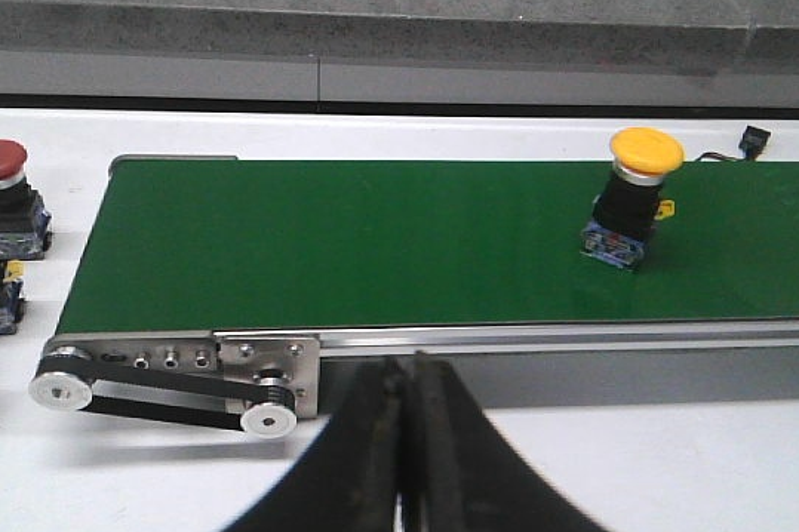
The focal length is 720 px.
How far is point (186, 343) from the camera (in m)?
0.356
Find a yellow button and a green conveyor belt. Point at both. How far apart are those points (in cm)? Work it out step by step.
Yellow button: at (647, 150), depth ≈ 38.6 cm
Green conveyor belt: at (199, 245), depth ≈ 40.7 cm
Offset in the image plane ≈ 24.8 cm
Depth offset = 40.7 - 38.6 = 2.1 cm
Total distance = sqrt(offset in the image plane^2 + depth offset^2) = sqrt(24.8^2 + 2.1^2) = 24.9 cm
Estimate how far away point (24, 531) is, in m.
0.348
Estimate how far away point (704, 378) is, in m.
0.452
